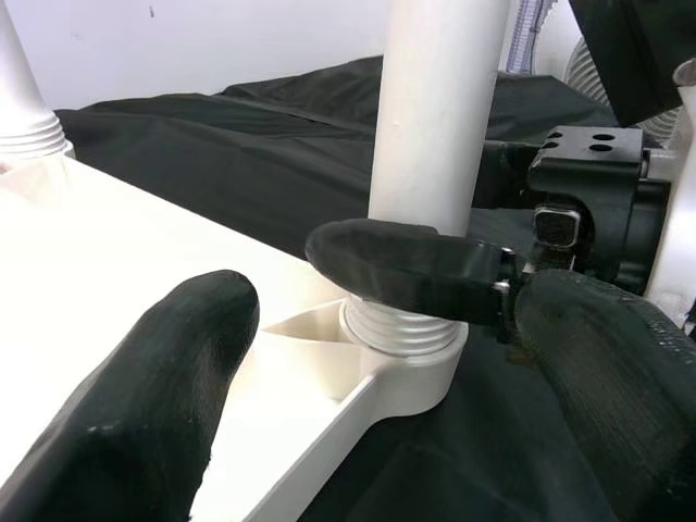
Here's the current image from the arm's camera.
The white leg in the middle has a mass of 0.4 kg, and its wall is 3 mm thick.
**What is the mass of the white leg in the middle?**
0.4 kg

**Is pixel column 680, row 313 set back farther from the camera than pixel column 634, row 356? (yes/no)**
Yes.

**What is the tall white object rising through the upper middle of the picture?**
It is a white cylindrical leg attached to the corner of a white panel.

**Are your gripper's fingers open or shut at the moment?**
They are open, with a clear gap between them.

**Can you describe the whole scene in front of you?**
A white panel with upright white legs at its corners rests on a dark cloth, with a pale wall behind. Black gripper fingers reach in from the bottom, and part of another black and white mechanism is on the right.

**What's the range from the camera to the ringed collar at column 398, row 333? A rough figure will do. Don't use digits.**
One hundred seventy-seven millimetres.

